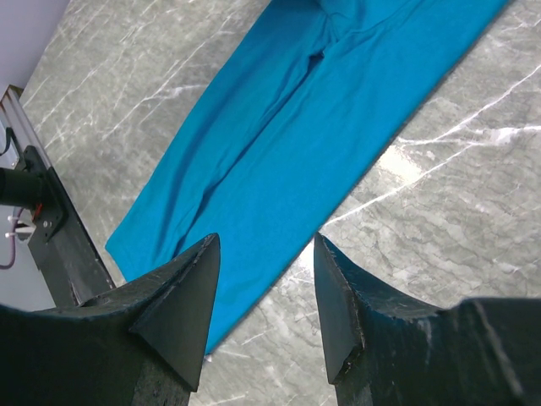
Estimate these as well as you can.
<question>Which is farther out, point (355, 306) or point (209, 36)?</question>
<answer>Point (209, 36).</answer>
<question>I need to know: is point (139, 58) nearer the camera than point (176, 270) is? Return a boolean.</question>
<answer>False</answer>
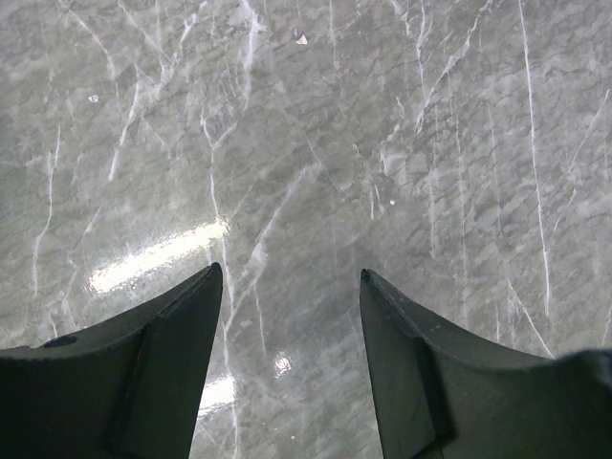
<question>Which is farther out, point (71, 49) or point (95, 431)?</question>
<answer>Point (71, 49).</answer>
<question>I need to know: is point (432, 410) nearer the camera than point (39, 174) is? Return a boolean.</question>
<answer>True</answer>
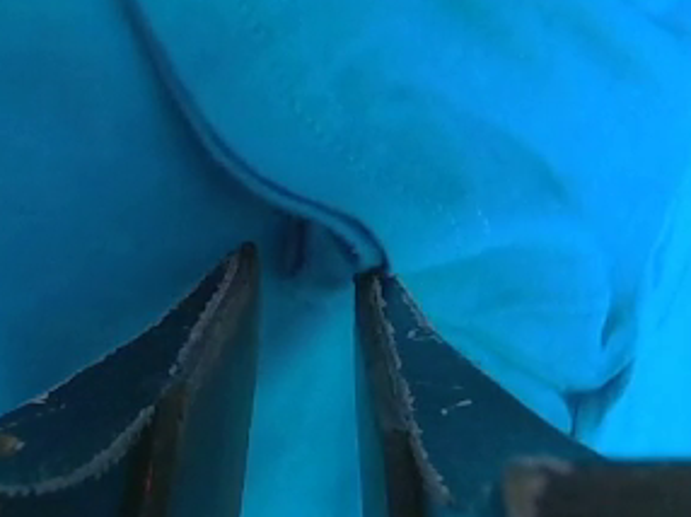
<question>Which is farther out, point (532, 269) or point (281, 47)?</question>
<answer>Point (532, 269).</answer>
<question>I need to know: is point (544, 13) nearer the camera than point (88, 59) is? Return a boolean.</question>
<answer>False</answer>
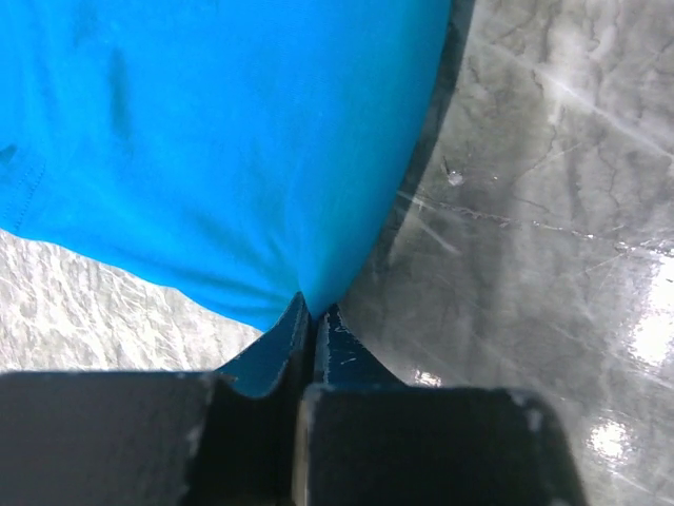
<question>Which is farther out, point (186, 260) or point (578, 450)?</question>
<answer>Point (186, 260).</answer>
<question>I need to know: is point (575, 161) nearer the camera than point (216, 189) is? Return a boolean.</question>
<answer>True</answer>
